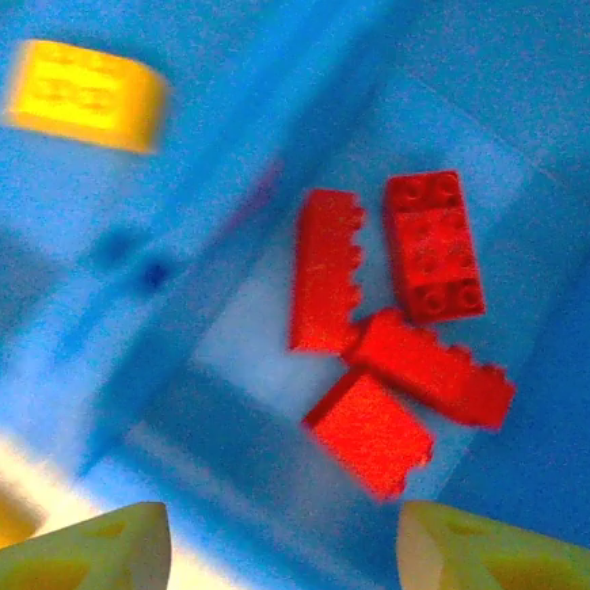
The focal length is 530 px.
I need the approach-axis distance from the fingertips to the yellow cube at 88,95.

Around 6.6 in forward.

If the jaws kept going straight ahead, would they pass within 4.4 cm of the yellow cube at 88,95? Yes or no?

No

